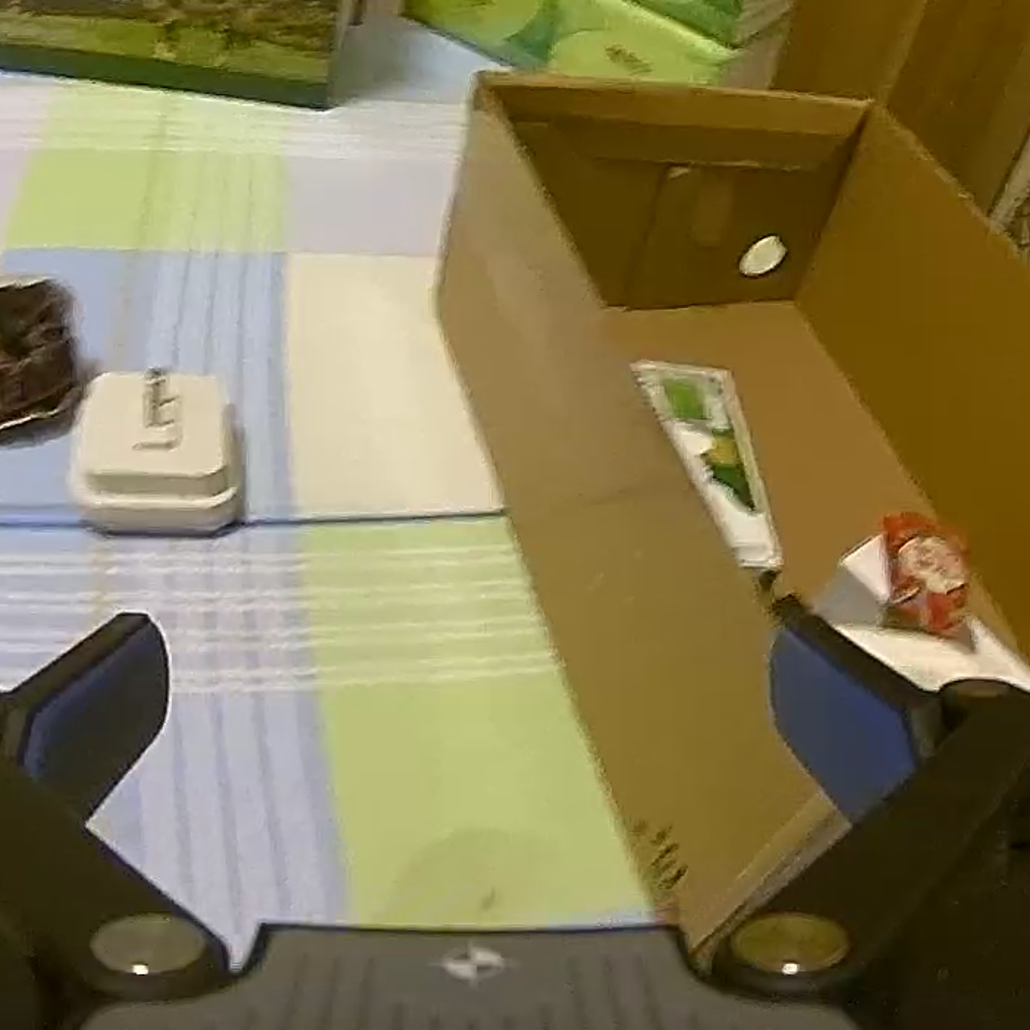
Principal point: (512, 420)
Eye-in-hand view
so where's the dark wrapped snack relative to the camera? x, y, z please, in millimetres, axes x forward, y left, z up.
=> (418, 188, 1)
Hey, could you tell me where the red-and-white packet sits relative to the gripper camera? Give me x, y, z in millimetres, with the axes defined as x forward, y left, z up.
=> (383, -169, -77)
